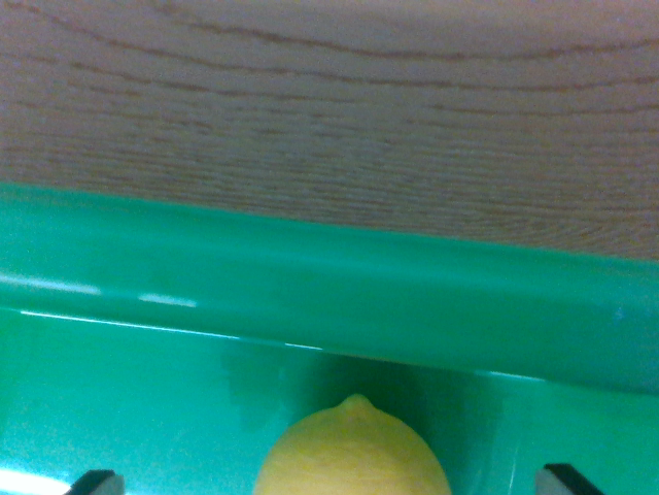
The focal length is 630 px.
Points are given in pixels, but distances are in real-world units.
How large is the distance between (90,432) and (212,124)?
0.340 feet

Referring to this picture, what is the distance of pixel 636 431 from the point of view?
0.612ft

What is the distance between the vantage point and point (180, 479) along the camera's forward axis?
0.645 feet

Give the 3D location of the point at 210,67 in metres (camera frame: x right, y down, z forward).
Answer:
(-0.038, -0.058, 0.197)

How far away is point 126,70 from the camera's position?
0.654 ft

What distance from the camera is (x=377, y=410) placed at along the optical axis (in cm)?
17.0

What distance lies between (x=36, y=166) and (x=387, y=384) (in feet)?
0.430

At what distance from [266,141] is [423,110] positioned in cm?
4.9

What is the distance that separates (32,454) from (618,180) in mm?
198

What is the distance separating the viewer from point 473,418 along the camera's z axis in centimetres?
19.0

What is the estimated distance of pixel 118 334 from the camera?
0.197 m

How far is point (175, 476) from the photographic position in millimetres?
197

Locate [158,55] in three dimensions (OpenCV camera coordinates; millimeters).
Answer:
(-55, -62, 198)

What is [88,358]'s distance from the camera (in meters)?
0.198

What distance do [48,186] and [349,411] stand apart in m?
0.120

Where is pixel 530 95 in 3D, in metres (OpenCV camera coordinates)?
(0.059, -0.047, 0.189)

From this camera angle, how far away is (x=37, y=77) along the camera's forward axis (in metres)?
0.202

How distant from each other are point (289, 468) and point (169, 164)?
10.1 cm
